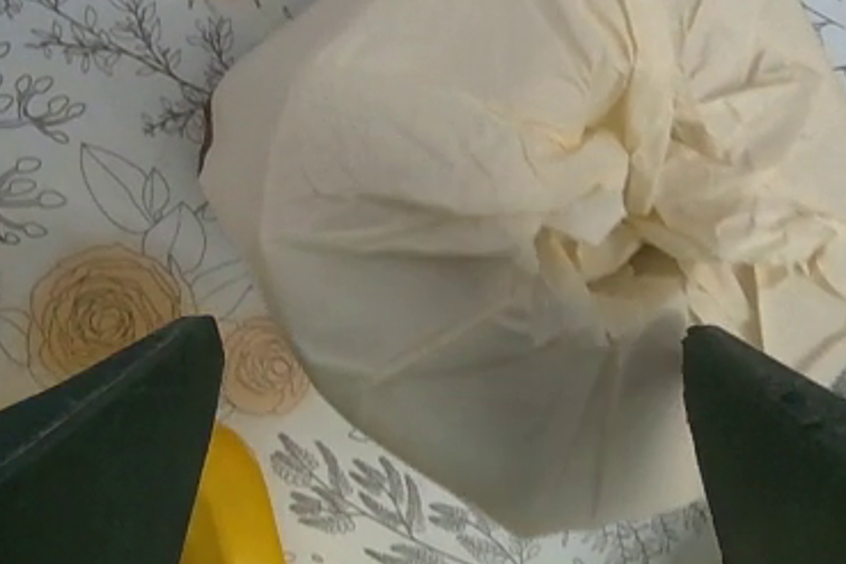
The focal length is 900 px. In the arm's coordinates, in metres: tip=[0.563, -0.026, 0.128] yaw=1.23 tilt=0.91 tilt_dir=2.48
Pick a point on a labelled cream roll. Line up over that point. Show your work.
Labelled cream roll: at (558, 136)
Where the gripper would land: (448, 344)
Error right in the image ≈ 0.011 m
Error up in the image ≈ 0.034 m
Image right, in the arm's axes = (cos(yaw), sin(yaw)) = (cos(1.23), sin(1.23)) = (0.334, 0.942)
Image up, in the arm's axes = (-sin(yaw), cos(yaw)) = (-0.942, 0.334)
Move = error right × image right + error up × image up = 0.011 × (0.334, 0.942) + 0.034 × (-0.942, 0.334) = (-0.028, 0.022) m
Target = tip + move = (0.563, -0.026) + (-0.028, 0.022) = (0.535, -0.004) m
Distance to move = √((-0.028)² + 0.022²) = 0.036 m
Lined up before the move (within 0.02 m)? 0.036 ≥ 0.02, so no
